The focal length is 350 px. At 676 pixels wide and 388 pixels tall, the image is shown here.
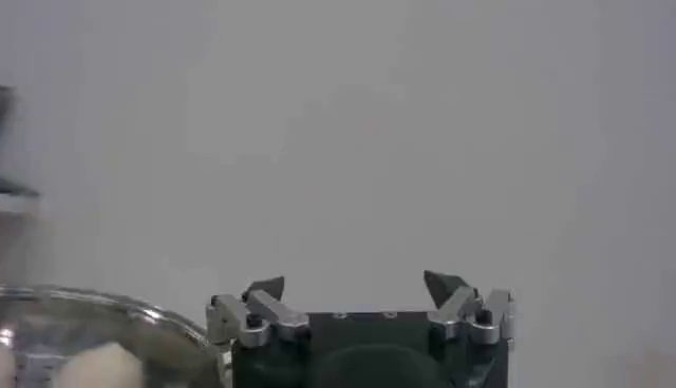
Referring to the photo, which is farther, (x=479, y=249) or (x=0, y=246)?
(x=0, y=246)

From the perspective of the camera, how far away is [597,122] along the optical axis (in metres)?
0.456

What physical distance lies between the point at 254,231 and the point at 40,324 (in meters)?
0.302

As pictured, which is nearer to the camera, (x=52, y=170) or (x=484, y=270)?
(x=484, y=270)

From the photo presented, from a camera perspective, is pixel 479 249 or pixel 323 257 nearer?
pixel 479 249

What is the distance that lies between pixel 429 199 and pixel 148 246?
0.518 meters

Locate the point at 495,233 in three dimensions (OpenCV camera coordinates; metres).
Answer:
(0.203, 0.043, 0.460)

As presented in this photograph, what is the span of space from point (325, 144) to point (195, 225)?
28.0cm

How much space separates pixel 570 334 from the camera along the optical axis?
1.388ft

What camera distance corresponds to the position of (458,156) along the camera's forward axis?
0.497m

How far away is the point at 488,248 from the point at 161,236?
56.4 cm

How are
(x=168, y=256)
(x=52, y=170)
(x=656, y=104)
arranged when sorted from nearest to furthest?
(x=656, y=104)
(x=168, y=256)
(x=52, y=170)

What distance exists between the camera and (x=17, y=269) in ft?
2.336

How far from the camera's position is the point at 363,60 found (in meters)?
0.615

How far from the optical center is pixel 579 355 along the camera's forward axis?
418 mm

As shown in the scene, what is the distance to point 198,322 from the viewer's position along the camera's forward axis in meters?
0.596

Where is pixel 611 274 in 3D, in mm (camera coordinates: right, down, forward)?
(330, 90, 424)

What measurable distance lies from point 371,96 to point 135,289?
550 mm

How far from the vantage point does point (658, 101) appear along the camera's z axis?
44.8cm

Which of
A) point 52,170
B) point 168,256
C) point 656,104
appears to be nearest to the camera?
point 656,104

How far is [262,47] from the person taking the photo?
693mm

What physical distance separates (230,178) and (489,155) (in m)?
0.438

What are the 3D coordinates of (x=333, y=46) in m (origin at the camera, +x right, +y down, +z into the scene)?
(-0.017, -0.285, 0.646)
